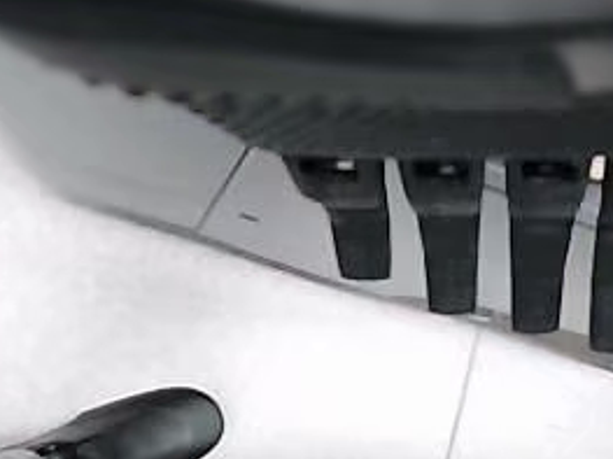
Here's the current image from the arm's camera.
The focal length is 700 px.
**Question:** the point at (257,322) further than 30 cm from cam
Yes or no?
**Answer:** Yes

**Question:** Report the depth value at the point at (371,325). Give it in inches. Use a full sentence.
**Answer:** The camera is separated from the point at (371,325) by 24.4 in.

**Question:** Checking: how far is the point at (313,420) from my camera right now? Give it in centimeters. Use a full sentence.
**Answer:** The point at (313,420) sits 60.1 cm from the camera.

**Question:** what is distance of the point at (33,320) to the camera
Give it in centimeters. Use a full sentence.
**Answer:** In this image, the depth of the point at (33,320) is roughly 59.2 cm.

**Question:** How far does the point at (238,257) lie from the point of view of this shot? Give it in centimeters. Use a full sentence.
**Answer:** The point at (238,257) lies at roughly 61.6 cm from the camera.

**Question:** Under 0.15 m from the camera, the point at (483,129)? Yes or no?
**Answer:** Yes

